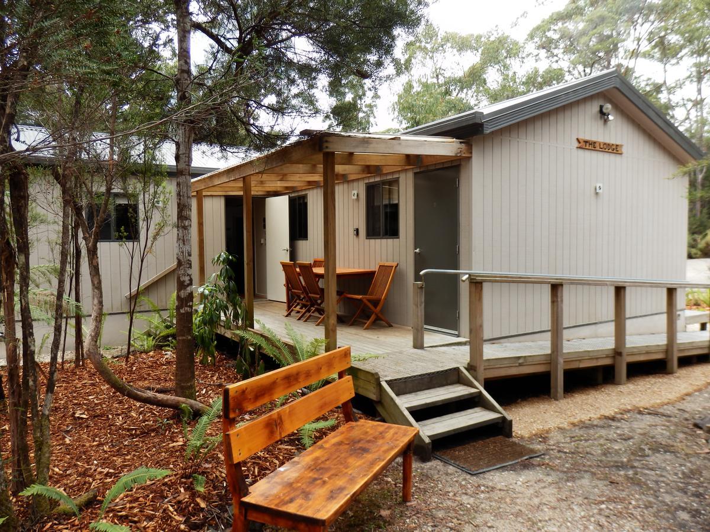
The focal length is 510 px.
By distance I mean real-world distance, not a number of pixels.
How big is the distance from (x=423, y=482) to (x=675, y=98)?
26374mm

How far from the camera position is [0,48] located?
7.23 ft

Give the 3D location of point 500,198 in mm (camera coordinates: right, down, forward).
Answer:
(1820, -849, 6445)

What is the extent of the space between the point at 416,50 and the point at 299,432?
25415 mm

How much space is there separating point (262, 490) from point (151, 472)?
0.78 metres

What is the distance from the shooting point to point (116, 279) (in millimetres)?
9859

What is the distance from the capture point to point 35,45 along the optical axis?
2.24 metres

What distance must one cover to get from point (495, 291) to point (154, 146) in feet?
14.1

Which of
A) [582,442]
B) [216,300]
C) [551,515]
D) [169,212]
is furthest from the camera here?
[169,212]

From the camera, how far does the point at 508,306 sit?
659 centimetres

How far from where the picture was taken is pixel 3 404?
441 cm

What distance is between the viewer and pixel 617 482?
3.60 meters

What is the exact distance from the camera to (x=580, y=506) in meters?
3.24

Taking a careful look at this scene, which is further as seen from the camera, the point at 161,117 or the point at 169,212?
the point at 169,212

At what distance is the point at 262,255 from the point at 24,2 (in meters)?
9.09

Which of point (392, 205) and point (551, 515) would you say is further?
point (392, 205)

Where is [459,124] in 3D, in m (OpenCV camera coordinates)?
(1.21, -1.64, 5.96)

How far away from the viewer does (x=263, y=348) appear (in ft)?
18.3

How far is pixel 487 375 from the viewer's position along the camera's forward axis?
5.24 m

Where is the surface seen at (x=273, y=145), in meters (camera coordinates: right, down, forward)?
(-0.89, -1.31, 5.62)

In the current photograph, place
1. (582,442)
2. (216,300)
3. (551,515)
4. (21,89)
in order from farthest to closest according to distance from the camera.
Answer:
(216,300), (582,442), (551,515), (21,89)

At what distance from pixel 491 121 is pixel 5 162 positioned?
4.94 meters

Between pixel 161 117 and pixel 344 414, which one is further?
pixel 161 117
